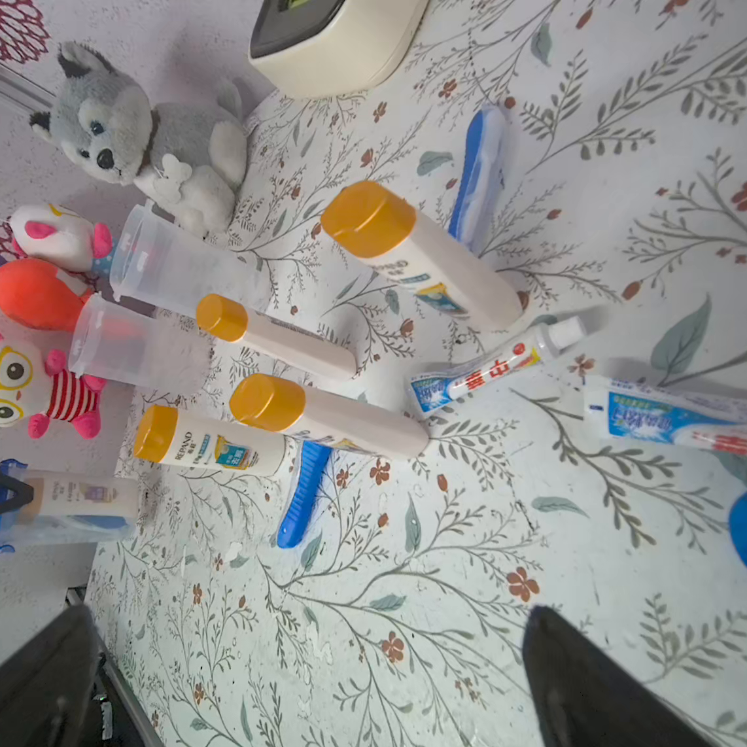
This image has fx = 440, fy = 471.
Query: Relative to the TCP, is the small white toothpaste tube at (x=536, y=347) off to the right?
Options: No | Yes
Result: Yes
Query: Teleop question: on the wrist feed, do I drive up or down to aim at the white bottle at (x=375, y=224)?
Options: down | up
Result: up
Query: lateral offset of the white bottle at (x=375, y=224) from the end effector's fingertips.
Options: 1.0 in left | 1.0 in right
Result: 1.0 in right
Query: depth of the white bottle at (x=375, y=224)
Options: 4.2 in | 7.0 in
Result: 7.0 in
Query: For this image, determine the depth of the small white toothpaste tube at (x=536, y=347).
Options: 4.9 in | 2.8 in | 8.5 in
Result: 8.5 in
